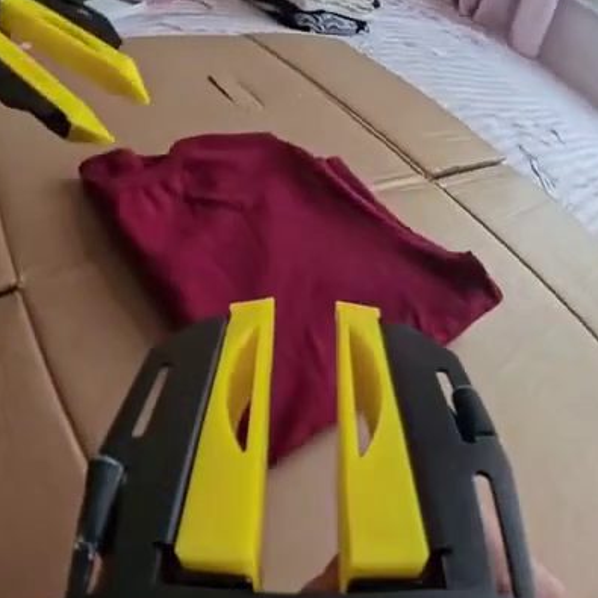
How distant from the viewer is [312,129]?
23.12 inches

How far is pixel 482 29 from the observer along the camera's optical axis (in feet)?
5.928

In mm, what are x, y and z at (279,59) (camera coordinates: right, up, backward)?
(-38, 454, -744)

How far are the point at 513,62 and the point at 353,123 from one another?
145.5cm

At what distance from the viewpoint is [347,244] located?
39.0 centimetres

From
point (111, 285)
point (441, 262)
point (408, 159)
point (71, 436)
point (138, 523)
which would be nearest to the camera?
point (138, 523)

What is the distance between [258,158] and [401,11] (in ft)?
4.916

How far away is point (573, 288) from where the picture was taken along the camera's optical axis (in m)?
0.525

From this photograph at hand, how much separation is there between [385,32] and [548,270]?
3.408ft

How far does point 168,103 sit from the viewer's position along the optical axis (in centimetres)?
53.7

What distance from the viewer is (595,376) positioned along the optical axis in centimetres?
42.0

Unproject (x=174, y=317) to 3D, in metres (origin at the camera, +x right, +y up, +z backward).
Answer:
(-0.090, -0.013, -0.305)

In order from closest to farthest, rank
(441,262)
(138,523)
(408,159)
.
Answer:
(138,523)
(441,262)
(408,159)

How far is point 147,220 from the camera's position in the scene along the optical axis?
353 mm

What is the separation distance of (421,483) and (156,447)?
0.050 m

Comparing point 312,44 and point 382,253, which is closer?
point 382,253

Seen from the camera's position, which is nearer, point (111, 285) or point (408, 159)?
point (111, 285)

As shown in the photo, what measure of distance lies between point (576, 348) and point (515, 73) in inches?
57.20

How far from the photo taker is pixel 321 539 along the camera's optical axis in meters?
0.237

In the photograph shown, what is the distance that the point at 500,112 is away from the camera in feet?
3.359

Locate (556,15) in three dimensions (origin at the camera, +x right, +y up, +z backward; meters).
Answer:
(1.292, 1.441, -1.665)

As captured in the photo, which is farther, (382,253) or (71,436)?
(382,253)

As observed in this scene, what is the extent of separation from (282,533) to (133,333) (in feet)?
0.559
